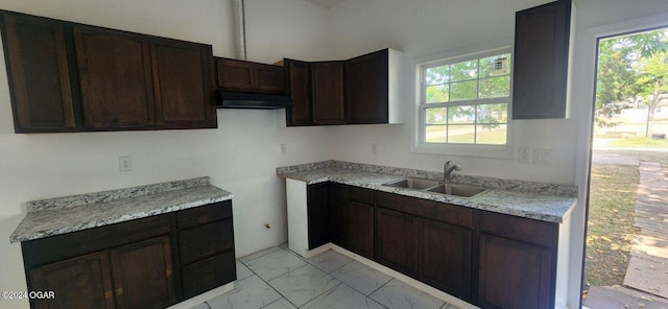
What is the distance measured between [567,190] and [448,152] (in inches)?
37.1

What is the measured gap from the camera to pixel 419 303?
232cm

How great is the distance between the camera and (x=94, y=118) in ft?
6.58

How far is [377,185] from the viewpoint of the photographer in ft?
8.88

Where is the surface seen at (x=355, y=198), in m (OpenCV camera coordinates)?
(0.22, 0.46, 2.94)

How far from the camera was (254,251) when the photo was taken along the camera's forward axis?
130 inches

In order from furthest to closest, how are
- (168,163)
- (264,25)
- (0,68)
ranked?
1. (264,25)
2. (168,163)
3. (0,68)

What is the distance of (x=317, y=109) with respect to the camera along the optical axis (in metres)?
3.27

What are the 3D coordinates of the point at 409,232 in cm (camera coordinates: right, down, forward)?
(66, 68, 248)

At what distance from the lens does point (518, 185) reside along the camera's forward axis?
2338mm

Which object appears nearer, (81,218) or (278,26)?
(81,218)

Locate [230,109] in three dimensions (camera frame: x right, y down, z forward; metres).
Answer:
(-1.08, -0.47, 2.97)

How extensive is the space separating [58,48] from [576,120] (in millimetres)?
3565

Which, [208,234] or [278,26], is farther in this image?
[278,26]

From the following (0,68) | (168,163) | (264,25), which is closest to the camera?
(0,68)

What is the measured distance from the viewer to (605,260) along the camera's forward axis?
2168 millimetres

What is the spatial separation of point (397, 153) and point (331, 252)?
1365mm

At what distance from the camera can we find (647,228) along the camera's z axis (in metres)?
2.00

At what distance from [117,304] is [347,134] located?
2.77 metres

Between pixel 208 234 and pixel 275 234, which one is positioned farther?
pixel 275 234

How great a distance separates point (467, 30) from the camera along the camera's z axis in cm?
253

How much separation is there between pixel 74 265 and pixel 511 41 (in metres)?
3.50

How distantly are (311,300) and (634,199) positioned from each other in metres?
2.54
